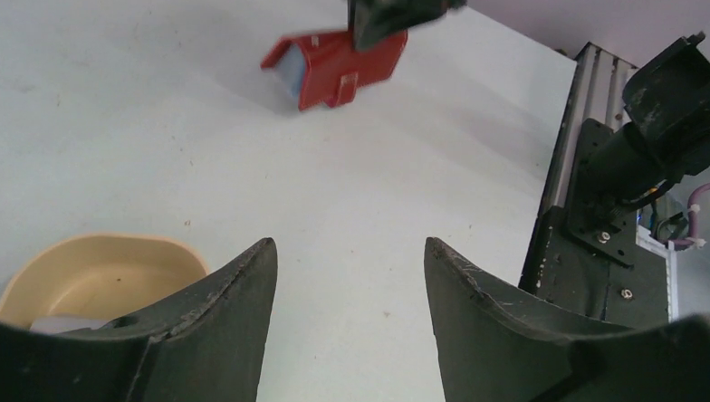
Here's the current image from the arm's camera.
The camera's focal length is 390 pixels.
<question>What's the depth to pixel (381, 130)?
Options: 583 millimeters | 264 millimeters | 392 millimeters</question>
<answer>392 millimeters</answer>
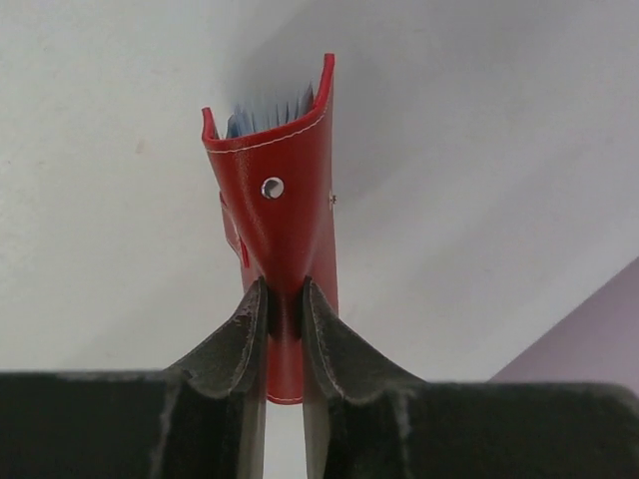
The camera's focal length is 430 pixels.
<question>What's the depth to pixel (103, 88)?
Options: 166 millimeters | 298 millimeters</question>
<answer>166 millimeters</answer>
